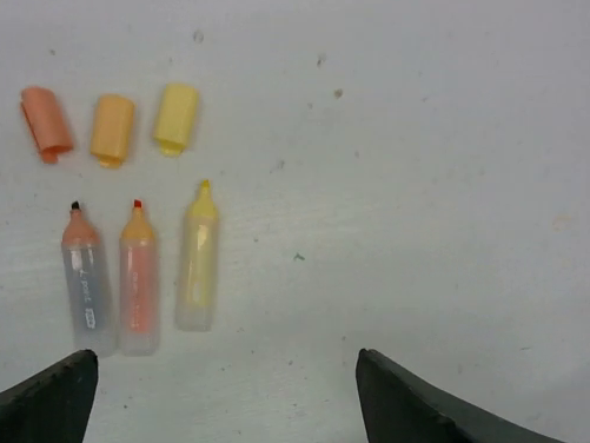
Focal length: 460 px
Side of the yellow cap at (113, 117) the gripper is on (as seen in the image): right
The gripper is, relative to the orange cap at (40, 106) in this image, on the right.
